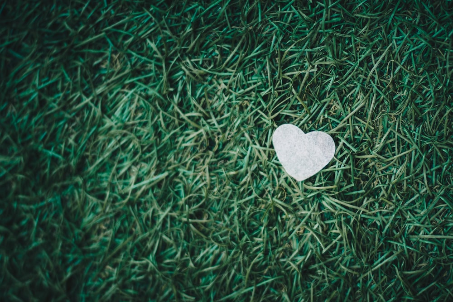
Question: Straight-line distance, the paper heart cutout @ (302, 151) to the spot at (351, 80)?
Answer: 0.044m.

Question: How far does the camera sit from the paper heart cutout @ (302, 151)?
Answer: 0.196m.

Question: What's the z-distance of the spot at (351, 80) from the camera?
Answer: 0.202m.

Question: Measure the straight-line distance from the spot at (413, 122) to the spot at (178, 213).
Answer: 0.125m.

Question: Is the gap between the camera and the spot at (178, 213) smaller than 0.08m? Yes or no?
Answer: No.

